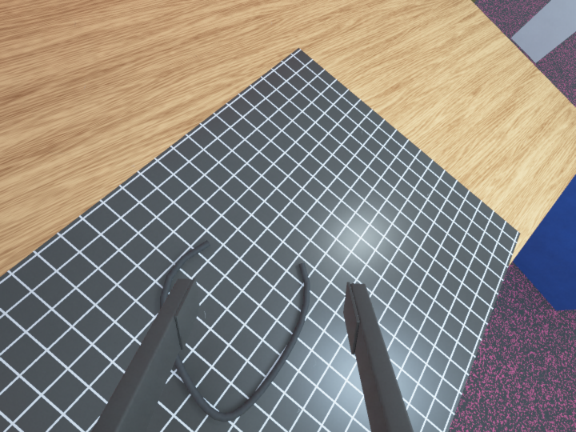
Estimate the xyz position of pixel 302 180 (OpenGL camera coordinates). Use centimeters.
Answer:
(1.9, 4.5, -38.0)

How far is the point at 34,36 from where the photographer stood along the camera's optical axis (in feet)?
1.146

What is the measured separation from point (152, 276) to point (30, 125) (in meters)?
0.204

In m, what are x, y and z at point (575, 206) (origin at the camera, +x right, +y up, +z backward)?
(1.040, 0.036, -1.098)

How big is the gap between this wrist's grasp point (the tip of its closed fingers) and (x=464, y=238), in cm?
36.0

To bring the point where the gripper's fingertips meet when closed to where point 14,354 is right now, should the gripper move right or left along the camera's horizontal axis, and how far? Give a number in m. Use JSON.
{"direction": "left", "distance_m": 0.215}

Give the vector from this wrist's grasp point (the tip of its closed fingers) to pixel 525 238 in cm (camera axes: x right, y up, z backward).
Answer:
(36.1, 1.0, -28.9)

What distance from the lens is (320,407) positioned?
0.296 meters

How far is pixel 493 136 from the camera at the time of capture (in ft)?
1.681

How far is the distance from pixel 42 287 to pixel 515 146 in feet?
2.240

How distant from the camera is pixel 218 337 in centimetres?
29.4

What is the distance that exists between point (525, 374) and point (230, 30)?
158.6 centimetres

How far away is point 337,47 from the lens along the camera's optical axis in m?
0.483

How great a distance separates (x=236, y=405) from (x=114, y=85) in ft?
1.214

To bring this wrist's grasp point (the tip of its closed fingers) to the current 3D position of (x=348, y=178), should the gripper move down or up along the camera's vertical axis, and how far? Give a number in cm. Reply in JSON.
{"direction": "up", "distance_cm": 9.3}

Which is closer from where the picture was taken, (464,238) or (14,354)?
(14,354)

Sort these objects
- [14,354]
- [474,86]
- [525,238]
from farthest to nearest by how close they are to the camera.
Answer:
[474,86]
[525,238]
[14,354]

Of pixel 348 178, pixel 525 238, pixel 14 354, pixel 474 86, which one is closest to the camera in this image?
pixel 14 354

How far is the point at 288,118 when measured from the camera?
1.338 ft

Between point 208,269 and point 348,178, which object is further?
point 348,178

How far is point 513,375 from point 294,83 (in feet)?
4.713

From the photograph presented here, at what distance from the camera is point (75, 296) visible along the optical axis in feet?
0.897

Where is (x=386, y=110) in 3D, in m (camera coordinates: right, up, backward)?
(0.150, 0.161, -0.464)

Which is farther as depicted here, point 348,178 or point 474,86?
point 474,86

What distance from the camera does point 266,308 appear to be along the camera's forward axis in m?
0.315

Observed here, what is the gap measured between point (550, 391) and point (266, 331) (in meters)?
1.542

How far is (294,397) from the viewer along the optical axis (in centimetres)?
29.4
